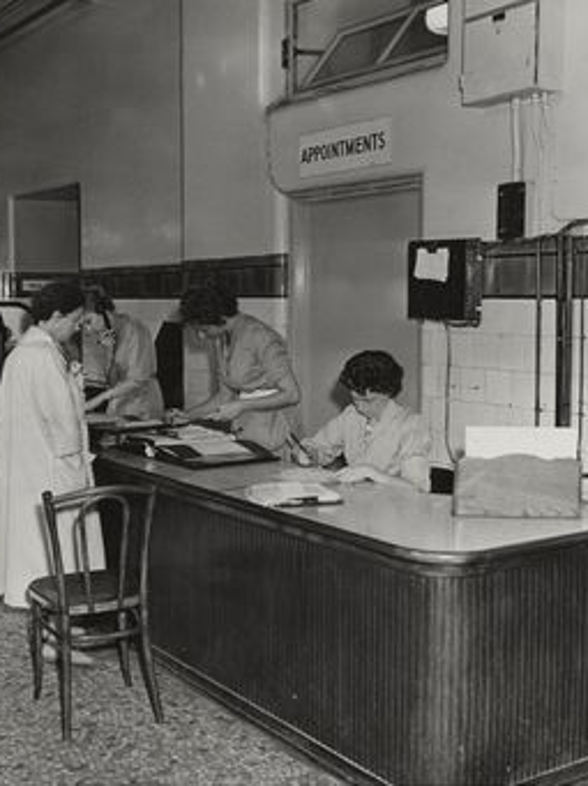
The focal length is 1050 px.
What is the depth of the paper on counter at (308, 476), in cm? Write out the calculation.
Opposite edges: (279, 472), (336, 477)
Actual span ≈ 21.8 cm
Span in the image = √((336 − 279)² + (477 − 472)²) = 57 px
Depth = focal length × actual span / span in the image = 1050 × 21.8 / 57 = 401.6 cm
